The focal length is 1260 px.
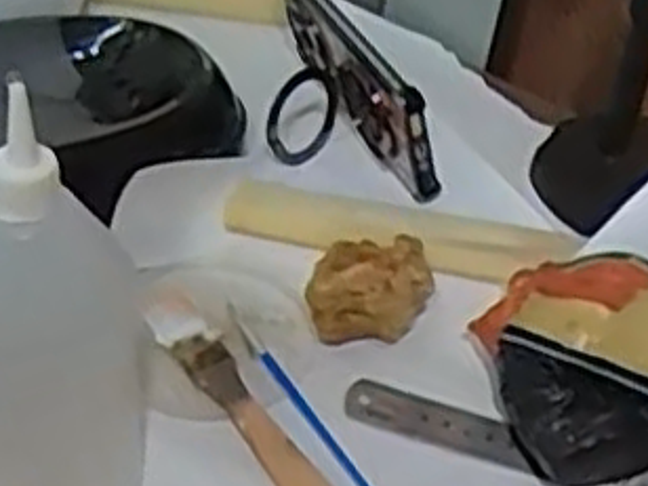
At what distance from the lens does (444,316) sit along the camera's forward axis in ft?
2.08

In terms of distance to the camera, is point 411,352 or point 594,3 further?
point 594,3

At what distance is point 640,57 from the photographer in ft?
2.27

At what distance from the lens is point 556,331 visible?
56.1cm

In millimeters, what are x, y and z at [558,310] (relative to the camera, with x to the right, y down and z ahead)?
(103, 30, 565)

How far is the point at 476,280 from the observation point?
0.64m

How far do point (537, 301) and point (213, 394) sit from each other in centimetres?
15.2

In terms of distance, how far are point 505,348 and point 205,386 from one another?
137 millimetres

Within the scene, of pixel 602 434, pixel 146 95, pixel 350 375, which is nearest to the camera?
pixel 602 434

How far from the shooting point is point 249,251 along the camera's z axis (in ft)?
2.16

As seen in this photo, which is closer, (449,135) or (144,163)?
(144,163)

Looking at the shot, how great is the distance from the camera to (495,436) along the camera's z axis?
57.9 cm

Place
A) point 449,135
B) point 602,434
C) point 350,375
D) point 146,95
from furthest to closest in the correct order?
point 449,135, point 146,95, point 350,375, point 602,434

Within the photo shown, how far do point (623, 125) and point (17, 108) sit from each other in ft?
1.33

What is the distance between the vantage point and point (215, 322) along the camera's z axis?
598 millimetres

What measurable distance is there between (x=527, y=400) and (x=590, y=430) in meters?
0.04

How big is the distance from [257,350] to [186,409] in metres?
0.05

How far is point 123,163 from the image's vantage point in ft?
1.98

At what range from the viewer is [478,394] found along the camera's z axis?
599 millimetres

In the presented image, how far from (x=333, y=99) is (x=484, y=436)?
0.750ft

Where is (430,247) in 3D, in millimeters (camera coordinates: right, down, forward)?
(53, 2, 632)

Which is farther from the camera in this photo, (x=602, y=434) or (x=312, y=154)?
(x=312, y=154)

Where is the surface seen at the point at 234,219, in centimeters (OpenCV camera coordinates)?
(-4.6, -1.2, 65.4)
